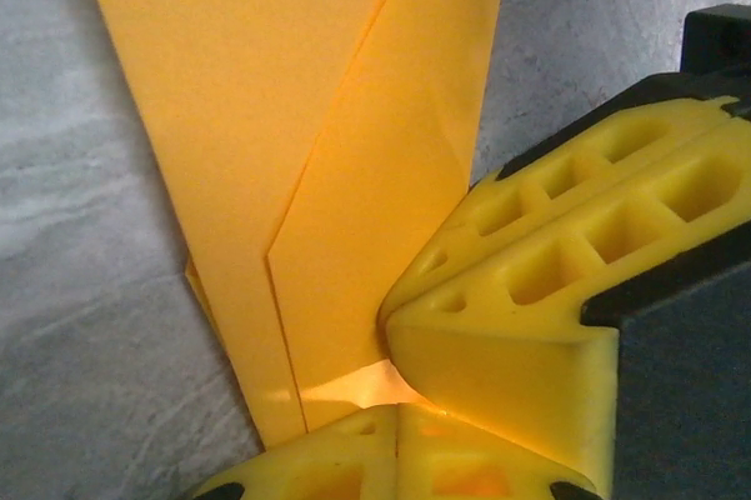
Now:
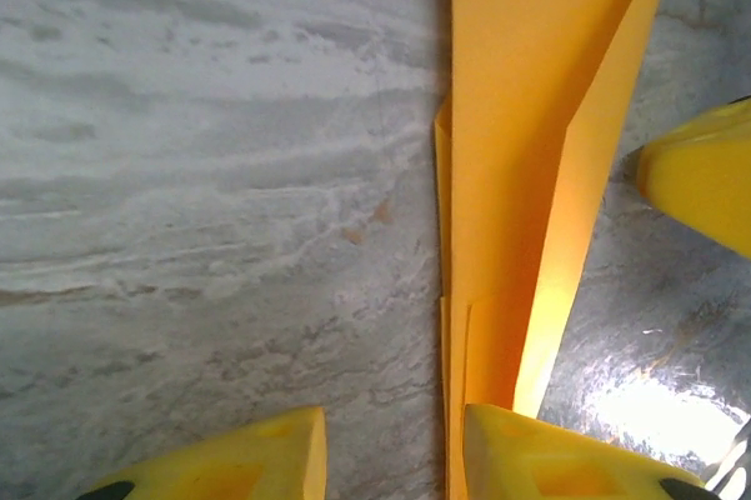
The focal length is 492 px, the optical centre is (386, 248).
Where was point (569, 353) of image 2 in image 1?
hidden
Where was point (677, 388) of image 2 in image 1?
hidden
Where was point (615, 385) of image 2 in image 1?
hidden
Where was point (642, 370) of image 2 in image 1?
hidden
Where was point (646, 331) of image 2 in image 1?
hidden
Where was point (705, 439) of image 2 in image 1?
hidden
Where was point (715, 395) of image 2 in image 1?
hidden
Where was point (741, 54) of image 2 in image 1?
out of view
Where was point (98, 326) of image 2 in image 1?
out of view
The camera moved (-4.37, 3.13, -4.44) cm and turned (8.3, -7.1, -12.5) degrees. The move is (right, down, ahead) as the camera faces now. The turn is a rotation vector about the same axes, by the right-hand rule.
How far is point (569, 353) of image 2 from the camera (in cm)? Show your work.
In image 1: hidden, so can't triangulate
Estimated depth ~ 14.1 cm
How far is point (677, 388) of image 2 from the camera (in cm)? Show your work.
In image 1: hidden, so can't triangulate
Estimated depth ~ 18.9 cm
